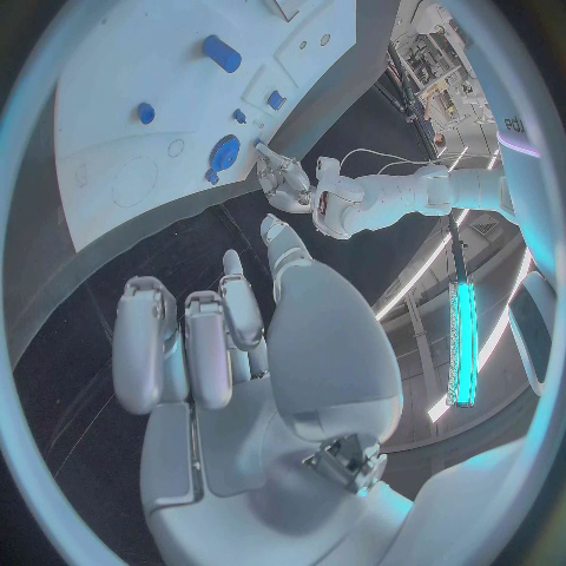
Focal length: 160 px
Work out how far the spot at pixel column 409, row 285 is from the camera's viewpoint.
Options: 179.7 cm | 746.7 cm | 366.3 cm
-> 179.7 cm
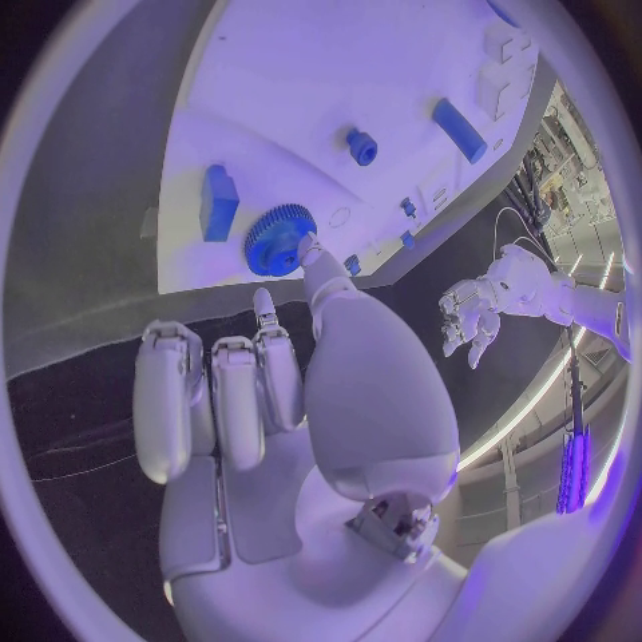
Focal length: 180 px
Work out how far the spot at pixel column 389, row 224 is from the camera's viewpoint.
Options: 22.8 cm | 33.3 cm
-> 22.8 cm
